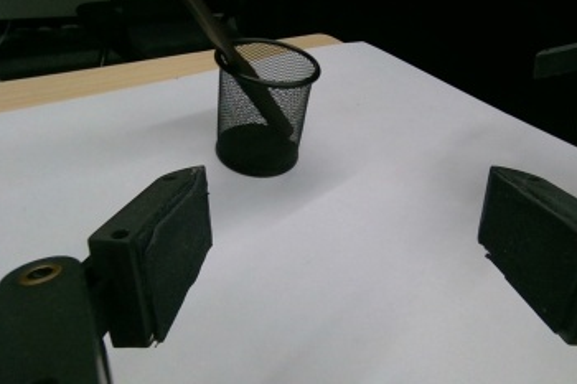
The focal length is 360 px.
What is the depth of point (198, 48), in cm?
107.6
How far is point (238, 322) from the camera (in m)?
0.231
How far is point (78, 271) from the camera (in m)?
0.064
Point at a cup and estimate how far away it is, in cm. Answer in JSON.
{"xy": [266, 112], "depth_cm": 29.5}
